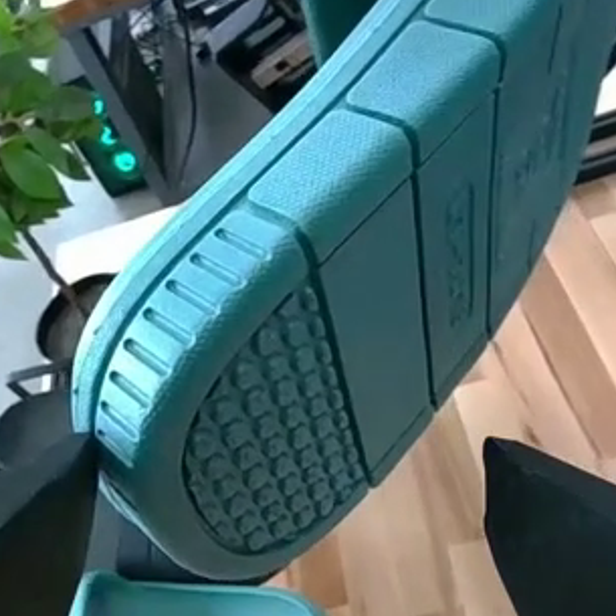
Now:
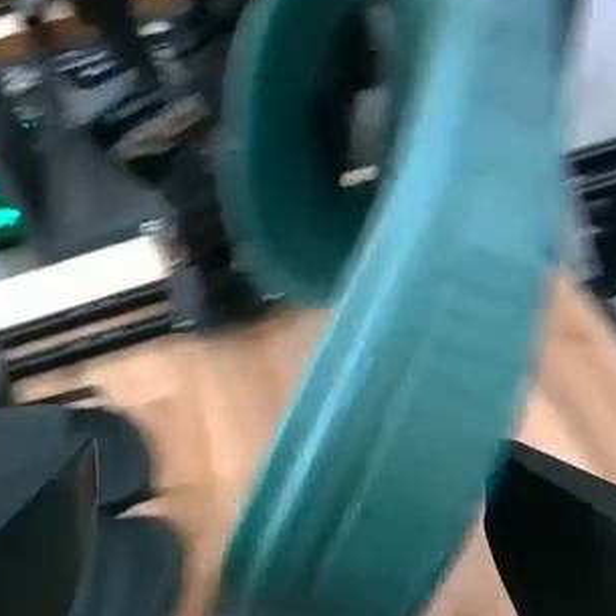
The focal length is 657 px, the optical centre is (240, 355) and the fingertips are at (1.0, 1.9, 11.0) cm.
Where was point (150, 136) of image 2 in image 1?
[287, 59]
